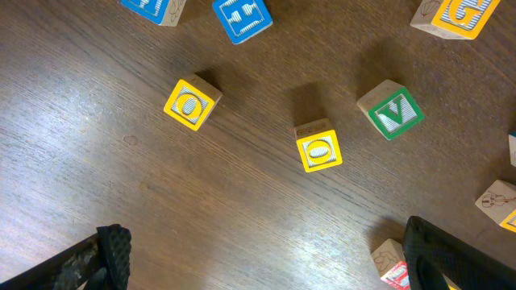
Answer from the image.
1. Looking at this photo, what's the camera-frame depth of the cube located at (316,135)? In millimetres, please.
199 mm
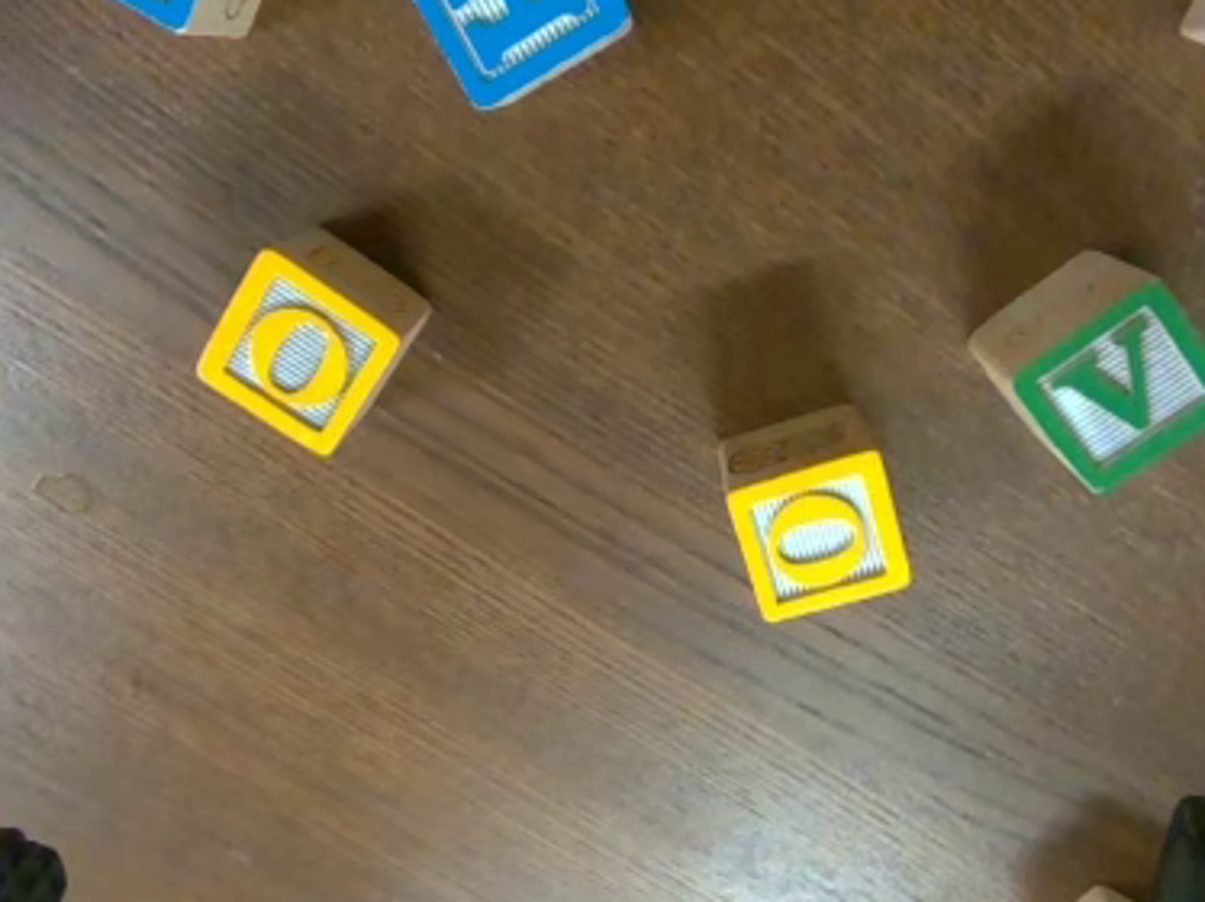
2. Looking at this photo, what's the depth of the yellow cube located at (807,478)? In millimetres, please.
199 mm
